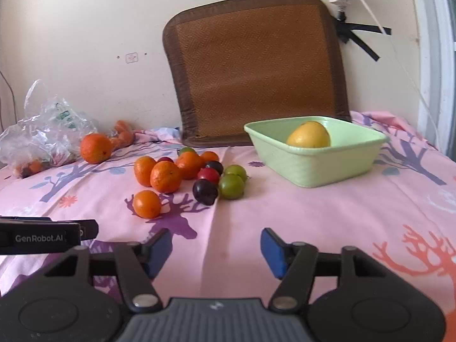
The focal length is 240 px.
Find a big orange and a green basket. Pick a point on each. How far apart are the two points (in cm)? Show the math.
Big orange: pixel (166, 176), depth ≈ 27.4 cm
Green basket: pixel (353, 151), depth ≈ 23.9 cm
Gap across the image ≈ 21.8 cm
Depth gap = 27.4 − 23.9 = 3.5 cm
Straight-line distance = √(gap across the image² + depth gap²) = √(21.8² + 3.5²) = 22.1 cm
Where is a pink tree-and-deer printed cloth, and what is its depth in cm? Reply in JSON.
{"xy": [409, 211], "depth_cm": 18.8}
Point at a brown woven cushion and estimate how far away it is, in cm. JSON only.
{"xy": [258, 57], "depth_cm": 45.5}
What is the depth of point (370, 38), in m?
0.397
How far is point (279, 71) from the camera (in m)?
0.456
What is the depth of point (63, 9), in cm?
44.8
